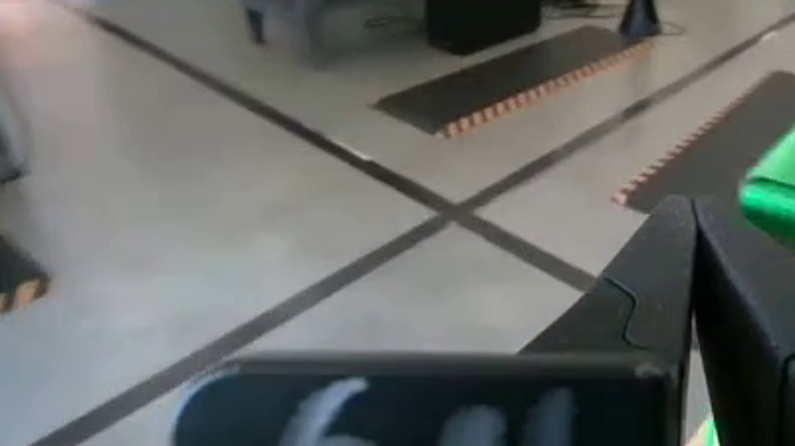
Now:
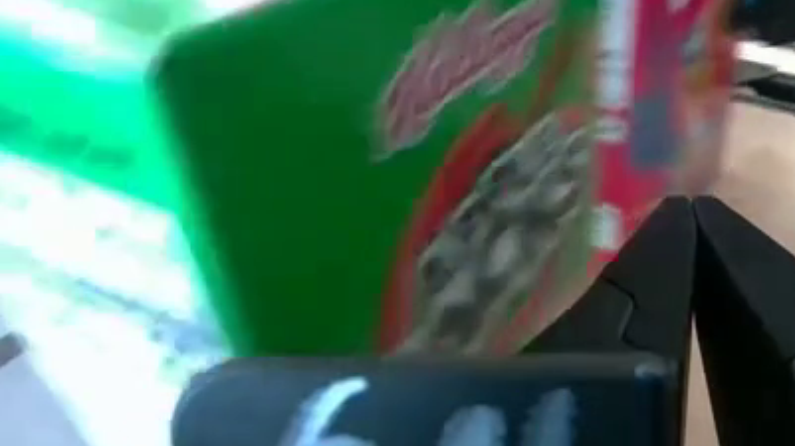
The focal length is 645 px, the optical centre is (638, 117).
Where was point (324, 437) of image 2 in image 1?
on the gripper
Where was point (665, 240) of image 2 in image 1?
on the gripper
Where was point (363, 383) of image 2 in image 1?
on the gripper
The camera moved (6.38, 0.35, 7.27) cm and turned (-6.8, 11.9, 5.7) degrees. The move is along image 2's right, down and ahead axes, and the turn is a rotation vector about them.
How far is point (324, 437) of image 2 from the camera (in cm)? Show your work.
In image 1: it moves with the camera, so can't triangulate
Depth by eye ~ 3.6 cm
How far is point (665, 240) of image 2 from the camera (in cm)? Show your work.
In image 1: it moves with the camera, so can't triangulate
Depth by eye ~ 8.5 cm
